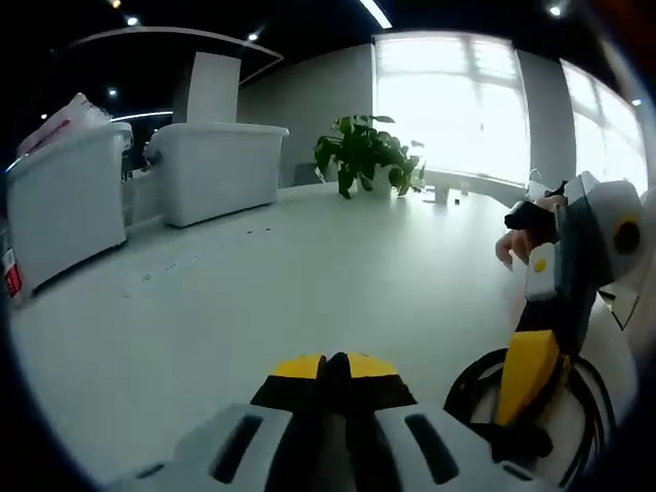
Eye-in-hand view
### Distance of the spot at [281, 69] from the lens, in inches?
97.4

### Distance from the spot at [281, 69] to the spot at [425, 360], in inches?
152.8

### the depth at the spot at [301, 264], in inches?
9.9

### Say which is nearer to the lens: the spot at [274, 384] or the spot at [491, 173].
spot at [274, 384]

